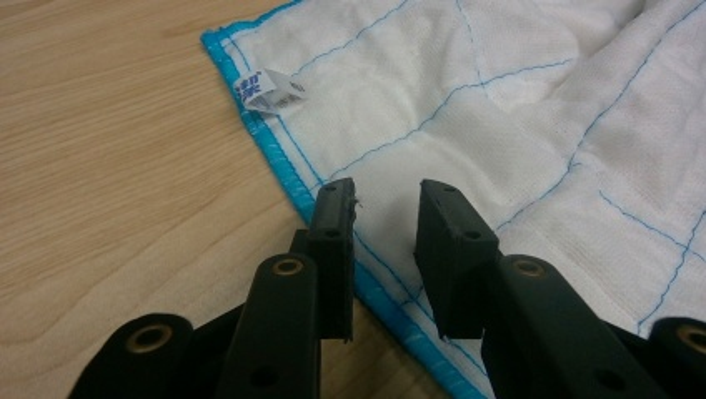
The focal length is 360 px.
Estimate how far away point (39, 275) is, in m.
0.10
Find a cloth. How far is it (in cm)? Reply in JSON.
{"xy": [525, 100], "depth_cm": 14.4}
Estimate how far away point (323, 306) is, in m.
0.07
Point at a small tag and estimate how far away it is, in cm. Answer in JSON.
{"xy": [270, 92], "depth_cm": 13.0}
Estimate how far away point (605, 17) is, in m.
0.17
